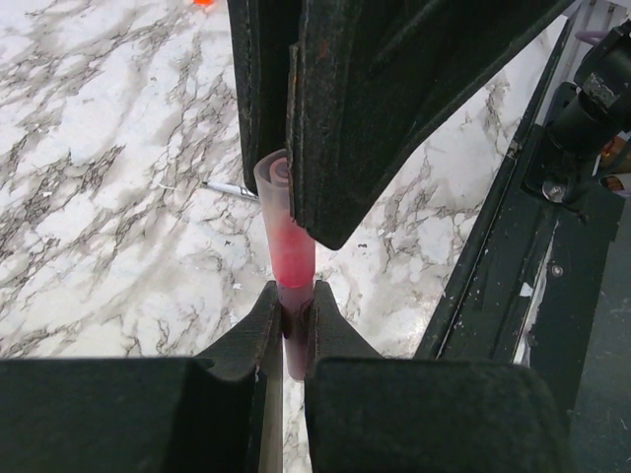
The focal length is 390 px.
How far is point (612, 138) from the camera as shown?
428 mm

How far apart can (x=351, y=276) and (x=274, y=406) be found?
304mm

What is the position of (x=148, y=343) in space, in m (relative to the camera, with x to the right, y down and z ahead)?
(-0.152, 0.091, 0.342)

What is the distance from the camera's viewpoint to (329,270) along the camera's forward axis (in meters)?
0.386

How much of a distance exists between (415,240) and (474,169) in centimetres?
12.6

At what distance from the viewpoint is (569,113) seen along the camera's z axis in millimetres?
435

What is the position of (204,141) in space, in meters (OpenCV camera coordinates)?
(-0.130, -0.114, 0.439)

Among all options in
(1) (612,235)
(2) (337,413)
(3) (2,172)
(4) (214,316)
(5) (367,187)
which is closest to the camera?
(2) (337,413)

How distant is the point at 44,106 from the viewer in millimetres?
441

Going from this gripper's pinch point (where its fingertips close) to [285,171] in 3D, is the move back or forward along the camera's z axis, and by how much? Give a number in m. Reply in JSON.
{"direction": "back", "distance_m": 0.061}

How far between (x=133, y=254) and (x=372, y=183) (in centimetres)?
35.1

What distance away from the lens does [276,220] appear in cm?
9.9

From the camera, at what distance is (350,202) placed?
8.1 cm

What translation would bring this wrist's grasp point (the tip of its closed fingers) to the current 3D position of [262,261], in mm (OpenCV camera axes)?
(-49, 1, 235)

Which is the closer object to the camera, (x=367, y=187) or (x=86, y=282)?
(x=367, y=187)

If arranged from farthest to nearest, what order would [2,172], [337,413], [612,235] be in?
[612,235]
[2,172]
[337,413]

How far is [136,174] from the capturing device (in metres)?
0.413

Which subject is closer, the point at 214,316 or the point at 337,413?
the point at 337,413

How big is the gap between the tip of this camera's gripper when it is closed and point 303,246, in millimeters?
46

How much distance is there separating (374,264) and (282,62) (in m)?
0.327

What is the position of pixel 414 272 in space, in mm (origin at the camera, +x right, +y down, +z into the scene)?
(97, 32, 392)

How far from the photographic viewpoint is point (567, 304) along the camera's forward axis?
1.276ft

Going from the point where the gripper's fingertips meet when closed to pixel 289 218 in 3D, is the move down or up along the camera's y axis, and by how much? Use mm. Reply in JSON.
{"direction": "up", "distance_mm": 25}

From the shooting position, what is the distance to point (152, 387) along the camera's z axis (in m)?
0.032

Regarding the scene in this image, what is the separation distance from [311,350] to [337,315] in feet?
0.081

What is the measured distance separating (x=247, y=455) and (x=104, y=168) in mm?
427

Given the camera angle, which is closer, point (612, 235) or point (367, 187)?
point (367, 187)
